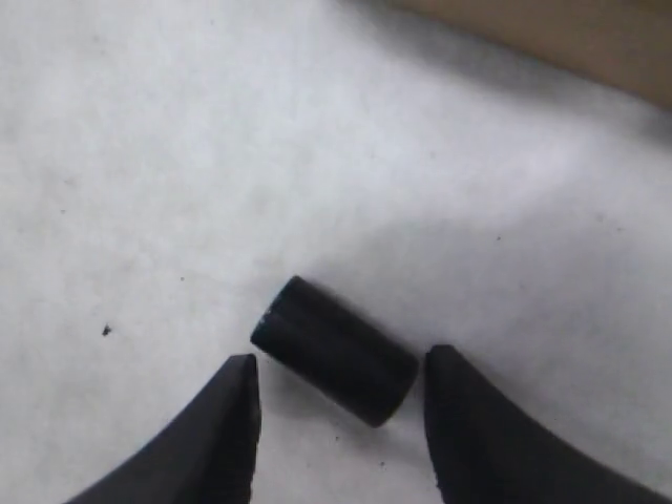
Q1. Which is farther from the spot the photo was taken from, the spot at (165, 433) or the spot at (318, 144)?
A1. the spot at (318, 144)

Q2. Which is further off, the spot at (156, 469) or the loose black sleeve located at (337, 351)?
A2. the loose black sleeve located at (337, 351)

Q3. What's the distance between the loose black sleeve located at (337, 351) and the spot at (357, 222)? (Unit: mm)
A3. roughly 29 millimeters

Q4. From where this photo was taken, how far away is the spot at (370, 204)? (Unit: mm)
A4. roughly 116 millimeters

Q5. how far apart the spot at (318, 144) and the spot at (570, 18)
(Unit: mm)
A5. roughly 56 millimeters

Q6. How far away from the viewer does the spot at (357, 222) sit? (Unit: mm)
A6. roughly 118 millimeters

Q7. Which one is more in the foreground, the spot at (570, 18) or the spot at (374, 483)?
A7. the spot at (570, 18)

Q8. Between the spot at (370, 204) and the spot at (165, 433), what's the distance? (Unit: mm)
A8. roughly 62 millimeters

